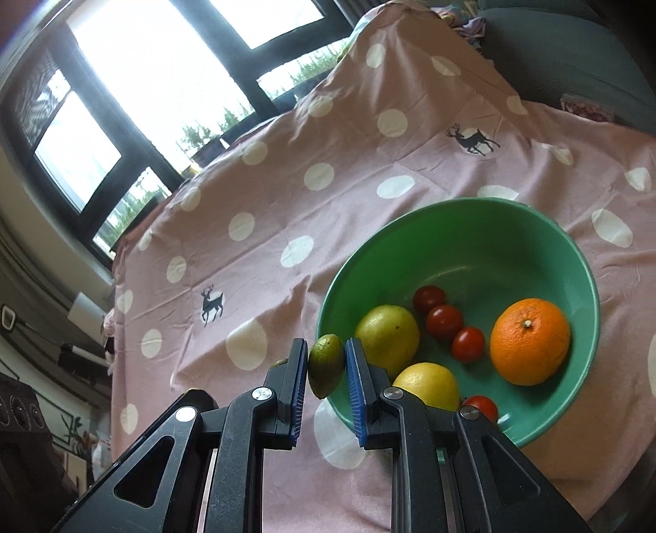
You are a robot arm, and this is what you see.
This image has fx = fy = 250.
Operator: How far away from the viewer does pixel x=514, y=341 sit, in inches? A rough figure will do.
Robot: Roughly 5 in from the viewpoint.
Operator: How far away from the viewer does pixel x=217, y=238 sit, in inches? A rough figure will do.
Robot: Roughly 21 in from the viewpoint.
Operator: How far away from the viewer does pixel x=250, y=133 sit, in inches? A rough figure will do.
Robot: Roughly 22 in from the viewpoint.
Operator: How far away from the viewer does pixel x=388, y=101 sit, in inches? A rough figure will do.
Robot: Roughly 17 in from the viewpoint.
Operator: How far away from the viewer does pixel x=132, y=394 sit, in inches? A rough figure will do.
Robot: Roughly 15 in from the viewpoint.
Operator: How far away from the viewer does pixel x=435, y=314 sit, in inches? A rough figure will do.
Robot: Roughly 8 in from the viewpoint.
